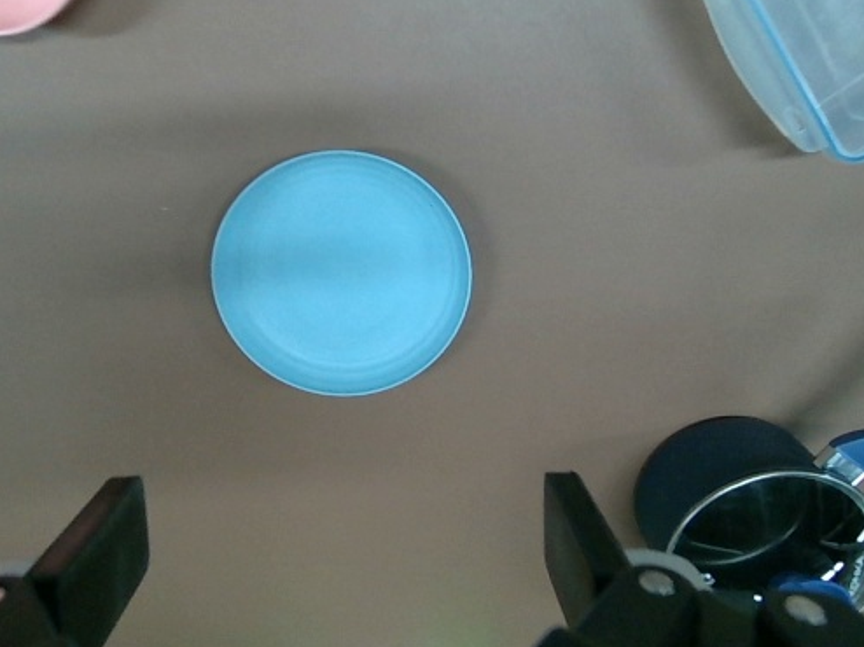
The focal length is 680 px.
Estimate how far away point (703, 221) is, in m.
0.526
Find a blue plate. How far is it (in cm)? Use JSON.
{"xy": [340, 270], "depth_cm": 53.9}
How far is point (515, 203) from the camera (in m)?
0.524
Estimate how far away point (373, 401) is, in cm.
57.0
